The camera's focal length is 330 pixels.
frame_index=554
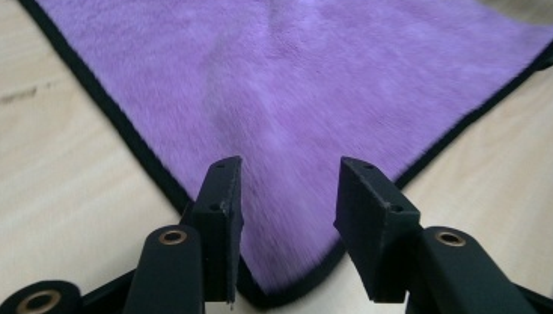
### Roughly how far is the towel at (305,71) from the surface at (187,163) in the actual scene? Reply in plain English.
Roughly 10.8 cm in a straight line.

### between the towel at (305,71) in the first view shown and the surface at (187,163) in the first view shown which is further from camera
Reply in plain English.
Probably the towel at (305,71) in the first view shown.

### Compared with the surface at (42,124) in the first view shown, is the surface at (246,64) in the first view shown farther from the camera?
Yes

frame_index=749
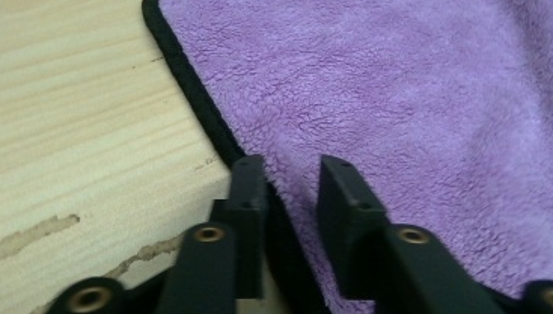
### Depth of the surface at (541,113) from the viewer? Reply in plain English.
I'd say 15.1 cm.

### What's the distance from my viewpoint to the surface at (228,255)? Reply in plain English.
The depth is 6.3 cm.

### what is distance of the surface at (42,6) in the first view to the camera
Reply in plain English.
20.5 cm from the camera.

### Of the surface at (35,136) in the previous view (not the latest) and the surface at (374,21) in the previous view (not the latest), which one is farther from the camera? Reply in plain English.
The farther one is the surface at (374,21) in the previous view (not the latest).

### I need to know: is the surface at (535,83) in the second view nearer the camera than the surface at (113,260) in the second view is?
No

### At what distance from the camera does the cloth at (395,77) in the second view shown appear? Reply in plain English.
Close to 15.5 cm.

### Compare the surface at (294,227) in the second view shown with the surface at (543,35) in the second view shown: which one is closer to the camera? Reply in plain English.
Pretty sure it's the surface at (294,227) in the second view shown.

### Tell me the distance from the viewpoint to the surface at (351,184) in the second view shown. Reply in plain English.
Around 8.2 cm.

